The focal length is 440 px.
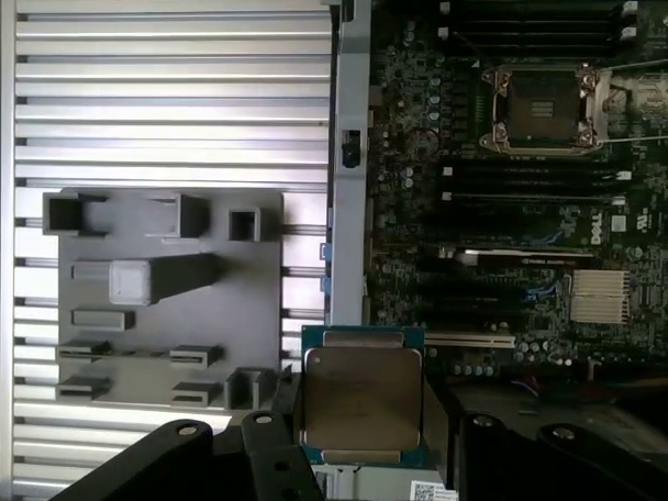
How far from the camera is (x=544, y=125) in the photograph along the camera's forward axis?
0.370 meters

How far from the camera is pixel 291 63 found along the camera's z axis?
1.320 ft

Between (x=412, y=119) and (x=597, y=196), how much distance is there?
169 mm

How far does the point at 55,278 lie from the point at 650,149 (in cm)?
55.9

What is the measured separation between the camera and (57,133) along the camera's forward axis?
0.420 meters

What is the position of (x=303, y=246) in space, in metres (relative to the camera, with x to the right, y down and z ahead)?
(-0.028, -0.003, 0.406)

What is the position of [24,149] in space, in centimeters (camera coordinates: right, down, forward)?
(-30.5, -9.9, 42.2)

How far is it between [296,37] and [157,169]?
18.0cm

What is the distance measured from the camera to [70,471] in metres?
0.428

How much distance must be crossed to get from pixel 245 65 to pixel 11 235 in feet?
0.942

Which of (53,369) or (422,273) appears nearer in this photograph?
(422,273)

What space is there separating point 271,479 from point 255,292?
32.6 cm

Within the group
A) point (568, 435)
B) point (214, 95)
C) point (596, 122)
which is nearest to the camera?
point (568, 435)

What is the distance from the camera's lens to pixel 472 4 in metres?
0.371

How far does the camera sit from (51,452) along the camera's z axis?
0.429m

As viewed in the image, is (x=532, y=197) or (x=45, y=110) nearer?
(x=532, y=197)

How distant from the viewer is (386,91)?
14.84 inches

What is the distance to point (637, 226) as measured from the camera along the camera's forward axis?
1.215 feet

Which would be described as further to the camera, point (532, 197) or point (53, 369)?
point (53, 369)

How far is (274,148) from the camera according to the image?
0.406 metres

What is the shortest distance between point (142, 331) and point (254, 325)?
0.109 m

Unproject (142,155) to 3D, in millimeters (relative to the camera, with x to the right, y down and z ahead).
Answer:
(-184, -91, 415)

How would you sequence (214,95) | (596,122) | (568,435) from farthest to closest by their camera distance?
(214,95) → (596,122) → (568,435)
